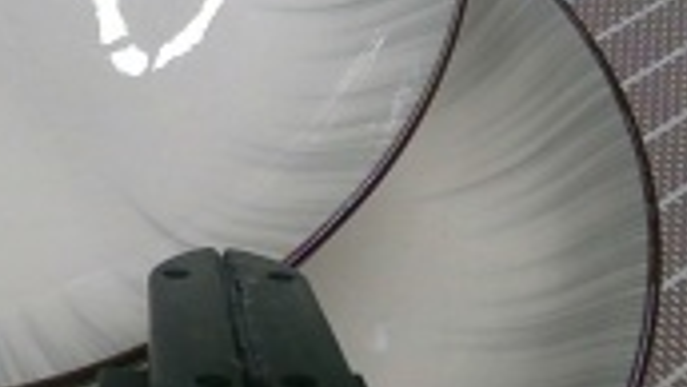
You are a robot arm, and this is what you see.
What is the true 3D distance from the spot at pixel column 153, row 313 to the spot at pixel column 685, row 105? 14.8 cm.
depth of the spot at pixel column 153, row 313 9.2 cm.
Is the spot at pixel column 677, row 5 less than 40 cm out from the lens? Yes.
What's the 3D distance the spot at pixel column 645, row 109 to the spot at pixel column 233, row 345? 13.8 cm.
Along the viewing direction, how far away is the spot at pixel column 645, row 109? 20.2 cm.
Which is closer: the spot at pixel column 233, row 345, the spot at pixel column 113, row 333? The spot at pixel column 233, row 345.
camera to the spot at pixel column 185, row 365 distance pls 8.2 cm.
